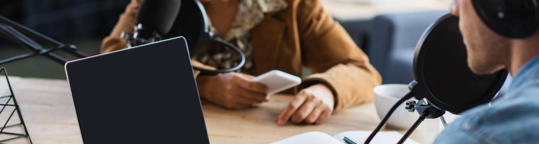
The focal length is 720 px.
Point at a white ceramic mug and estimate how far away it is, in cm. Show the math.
Location: (390, 100)
Opposite edges: (381, 85), (408, 128)
Size in the image = √((408 − 381)² + (128 − 85)²) = 51 px
Real size ≈ 9.6 cm
Depth = focal length × real size ÷ size in the image = 720 × 9.6 ÷ 51 = 135.5 cm
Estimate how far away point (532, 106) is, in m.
0.842
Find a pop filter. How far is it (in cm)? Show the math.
Location: (450, 70)
Opposite edges: (425, 31), (474, 106)
Size in the image = √((474 − 425)² + (106 − 31)²) = 90 px
Real size ≈ 13.7 cm
Depth = focal length × real size ÷ size in the image = 720 × 13.7 ÷ 90 = 109.6 cm
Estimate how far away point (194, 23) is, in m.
1.360
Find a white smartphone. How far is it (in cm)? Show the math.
Location: (277, 81)
Opposite edges: (253, 80), (301, 81)
Size in the image = √((301 − 253)² + (81 − 80)²) = 48 px
Real size ≈ 9.4 cm
Depth = focal length × real size ÷ size in the image = 720 × 9.4 ÷ 48 = 141.0 cm
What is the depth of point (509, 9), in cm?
91.9
